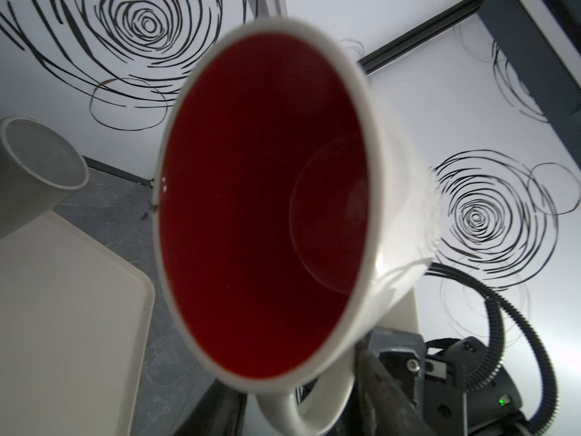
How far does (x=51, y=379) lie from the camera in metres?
0.270

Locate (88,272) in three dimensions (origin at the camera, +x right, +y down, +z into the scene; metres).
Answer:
(-0.287, 0.073, 0.365)

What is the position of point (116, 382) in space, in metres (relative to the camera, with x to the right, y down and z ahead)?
(-0.225, 0.200, 0.327)

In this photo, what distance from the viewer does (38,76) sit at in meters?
0.352

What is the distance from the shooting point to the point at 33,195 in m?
0.247

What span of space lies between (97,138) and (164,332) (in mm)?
354

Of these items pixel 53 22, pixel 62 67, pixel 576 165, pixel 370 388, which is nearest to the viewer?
pixel 370 388

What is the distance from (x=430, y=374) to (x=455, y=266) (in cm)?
50.0

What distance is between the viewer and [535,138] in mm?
558

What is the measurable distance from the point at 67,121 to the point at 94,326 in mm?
310

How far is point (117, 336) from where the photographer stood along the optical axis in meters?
0.359

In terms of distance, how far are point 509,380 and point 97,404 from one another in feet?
1.393

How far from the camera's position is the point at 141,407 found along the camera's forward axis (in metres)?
0.343

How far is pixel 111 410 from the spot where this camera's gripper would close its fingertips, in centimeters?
35.0

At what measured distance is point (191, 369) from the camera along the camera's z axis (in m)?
0.458

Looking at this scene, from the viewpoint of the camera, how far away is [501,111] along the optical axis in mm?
578

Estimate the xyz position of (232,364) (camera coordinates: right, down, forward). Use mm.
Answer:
(-15, 37, 67)

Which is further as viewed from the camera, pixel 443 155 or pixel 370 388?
pixel 443 155

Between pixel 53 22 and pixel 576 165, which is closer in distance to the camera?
pixel 53 22

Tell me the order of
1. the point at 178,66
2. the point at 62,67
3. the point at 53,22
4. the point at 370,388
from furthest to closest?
1. the point at 178,66
2. the point at 62,67
3. the point at 53,22
4. the point at 370,388

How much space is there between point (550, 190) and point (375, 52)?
52.5cm

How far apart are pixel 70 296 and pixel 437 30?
89.8 cm

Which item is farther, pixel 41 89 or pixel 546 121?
pixel 546 121

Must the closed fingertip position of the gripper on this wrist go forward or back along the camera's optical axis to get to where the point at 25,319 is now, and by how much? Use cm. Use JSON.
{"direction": "forward", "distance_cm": 18.2}

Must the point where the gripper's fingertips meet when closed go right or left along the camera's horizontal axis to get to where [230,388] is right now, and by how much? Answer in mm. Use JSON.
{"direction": "left", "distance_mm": 22}

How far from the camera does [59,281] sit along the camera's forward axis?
1.064 feet

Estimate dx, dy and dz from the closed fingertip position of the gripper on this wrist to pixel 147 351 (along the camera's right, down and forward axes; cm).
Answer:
(-22.9, 14.3, 30.1)
